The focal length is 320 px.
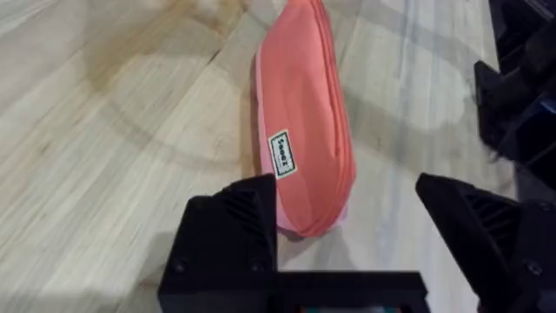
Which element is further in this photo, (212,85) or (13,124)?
(212,85)

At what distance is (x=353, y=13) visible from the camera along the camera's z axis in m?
0.49

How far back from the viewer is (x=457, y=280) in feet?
1.10

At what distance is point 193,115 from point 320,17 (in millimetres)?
141

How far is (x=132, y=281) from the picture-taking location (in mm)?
212

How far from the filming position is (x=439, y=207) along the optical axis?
0.18 metres

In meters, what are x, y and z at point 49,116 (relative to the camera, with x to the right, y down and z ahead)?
(-0.168, -0.032, 0.236)

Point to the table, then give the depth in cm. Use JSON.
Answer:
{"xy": [105, 130], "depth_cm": 24.8}

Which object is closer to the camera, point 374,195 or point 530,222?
point 530,222

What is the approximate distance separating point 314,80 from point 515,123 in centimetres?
38.9

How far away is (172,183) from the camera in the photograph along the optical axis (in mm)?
251

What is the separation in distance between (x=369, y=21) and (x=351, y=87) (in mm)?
165

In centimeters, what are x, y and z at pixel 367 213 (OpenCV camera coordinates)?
(9.3, 5.5, 32.2)

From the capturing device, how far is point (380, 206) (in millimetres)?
335

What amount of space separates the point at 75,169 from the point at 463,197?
0.825 ft

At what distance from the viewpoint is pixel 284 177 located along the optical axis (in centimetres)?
25.6

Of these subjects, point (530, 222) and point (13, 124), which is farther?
point (13, 124)

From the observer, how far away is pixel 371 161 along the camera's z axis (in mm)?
358
